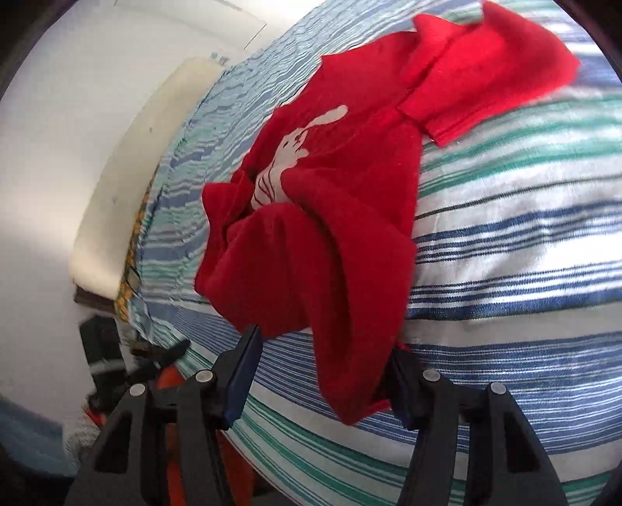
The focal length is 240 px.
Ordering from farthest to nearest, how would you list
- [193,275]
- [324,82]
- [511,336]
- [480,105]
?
[193,275] > [324,82] > [480,105] > [511,336]

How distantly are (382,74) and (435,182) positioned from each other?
0.465 ft

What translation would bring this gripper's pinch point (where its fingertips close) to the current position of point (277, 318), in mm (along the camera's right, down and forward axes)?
(-28, 2, 47)

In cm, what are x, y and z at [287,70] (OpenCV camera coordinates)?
(-6.2, -47.4, 43.0)

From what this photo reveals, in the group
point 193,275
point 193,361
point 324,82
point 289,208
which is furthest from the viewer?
point 193,275

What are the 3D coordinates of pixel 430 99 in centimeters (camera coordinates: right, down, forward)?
(7.5, -10.8, 11.1)

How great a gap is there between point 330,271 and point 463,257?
0.225 ft

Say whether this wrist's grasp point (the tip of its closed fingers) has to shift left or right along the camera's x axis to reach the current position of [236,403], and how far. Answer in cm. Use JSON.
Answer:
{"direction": "left", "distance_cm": 2.8}

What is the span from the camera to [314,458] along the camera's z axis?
120mm

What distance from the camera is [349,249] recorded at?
11.6 cm

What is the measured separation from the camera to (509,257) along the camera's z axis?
0.233 feet

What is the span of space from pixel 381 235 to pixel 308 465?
0.501 feet

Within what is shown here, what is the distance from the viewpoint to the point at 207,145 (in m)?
0.762

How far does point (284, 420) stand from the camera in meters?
0.150

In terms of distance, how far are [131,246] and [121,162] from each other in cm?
45.2

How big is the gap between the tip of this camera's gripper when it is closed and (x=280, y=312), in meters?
0.051

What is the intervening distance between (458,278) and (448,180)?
0.164 feet

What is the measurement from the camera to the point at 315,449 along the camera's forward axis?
4.79 inches

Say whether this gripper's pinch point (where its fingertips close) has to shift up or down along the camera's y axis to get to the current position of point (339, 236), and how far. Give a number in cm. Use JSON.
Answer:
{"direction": "up", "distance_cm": 5.2}

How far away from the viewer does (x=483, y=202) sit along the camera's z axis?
0.274 feet

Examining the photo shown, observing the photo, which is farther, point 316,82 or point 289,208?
point 316,82

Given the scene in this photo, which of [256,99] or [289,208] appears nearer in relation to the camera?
[289,208]

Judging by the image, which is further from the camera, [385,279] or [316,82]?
[316,82]

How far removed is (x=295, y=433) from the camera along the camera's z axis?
0.454 feet

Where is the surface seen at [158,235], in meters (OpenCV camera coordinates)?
(-0.560, -0.115, 0.728)

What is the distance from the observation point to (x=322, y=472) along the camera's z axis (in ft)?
0.363

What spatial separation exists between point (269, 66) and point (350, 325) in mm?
971
